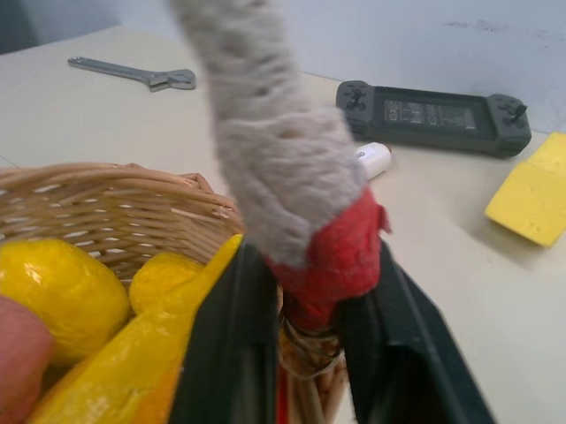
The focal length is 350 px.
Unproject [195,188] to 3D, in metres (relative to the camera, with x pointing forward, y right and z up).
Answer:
(0.178, -0.042, 0.012)

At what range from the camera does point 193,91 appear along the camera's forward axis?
480 millimetres

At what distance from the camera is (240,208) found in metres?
0.065

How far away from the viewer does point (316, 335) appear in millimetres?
78

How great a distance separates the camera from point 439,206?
31.5 cm

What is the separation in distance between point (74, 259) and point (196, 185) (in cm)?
6.7

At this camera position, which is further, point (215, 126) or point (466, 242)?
point (466, 242)

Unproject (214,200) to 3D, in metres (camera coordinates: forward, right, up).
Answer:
(0.173, -0.032, 0.005)

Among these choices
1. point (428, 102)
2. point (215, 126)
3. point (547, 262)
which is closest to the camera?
point (215, 126)

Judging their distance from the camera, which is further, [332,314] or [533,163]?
[533,163]

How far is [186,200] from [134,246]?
4.8 cm

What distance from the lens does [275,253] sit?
6.2 cm

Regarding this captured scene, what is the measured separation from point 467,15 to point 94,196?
0.450 meters

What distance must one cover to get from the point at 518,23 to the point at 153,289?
1.536 ft

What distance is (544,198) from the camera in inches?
10.30

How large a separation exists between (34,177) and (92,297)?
6.4 centimetres

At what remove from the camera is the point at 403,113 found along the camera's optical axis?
1.282ft

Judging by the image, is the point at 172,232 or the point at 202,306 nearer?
the point at 202,306

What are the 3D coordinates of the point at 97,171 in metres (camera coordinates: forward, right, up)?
(0.170, -0.088, 0.020)

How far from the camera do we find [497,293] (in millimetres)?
247

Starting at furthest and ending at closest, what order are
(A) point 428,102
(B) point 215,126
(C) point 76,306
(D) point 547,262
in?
(A) point 428,102 > (D) point 547,262 > (C) point 76,306 > (B) point 215,126

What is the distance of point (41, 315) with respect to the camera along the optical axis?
0.485 ft

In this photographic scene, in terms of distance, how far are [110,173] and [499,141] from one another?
36.3 cm
